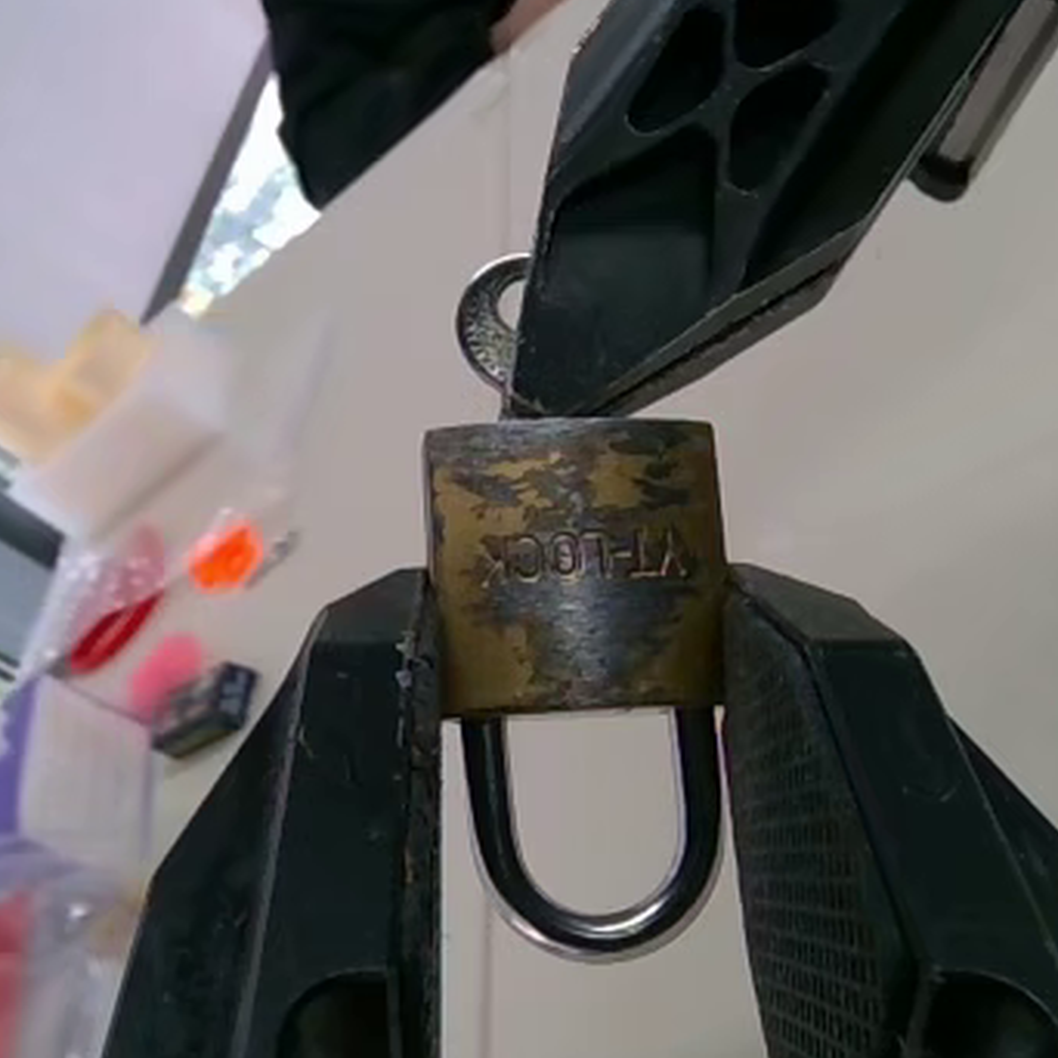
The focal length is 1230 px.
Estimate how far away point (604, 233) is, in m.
0.104
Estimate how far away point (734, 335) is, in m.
0.106
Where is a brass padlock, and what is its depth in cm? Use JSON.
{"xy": [576, 561], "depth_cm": 10.0}
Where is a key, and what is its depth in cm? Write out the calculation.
Location: (493, 326)
Edges: (478, 375), (496, 261)
Size in the image = sqrt((496 - 478)^2 + (375 - 261)^2) = 115 px
Actual size ≈ 1.1 cm
Distance from the camera = focal length * actual size / size in the image = 1230 * 1.1 / 115 = 11.8 cm
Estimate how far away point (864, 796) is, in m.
0.067
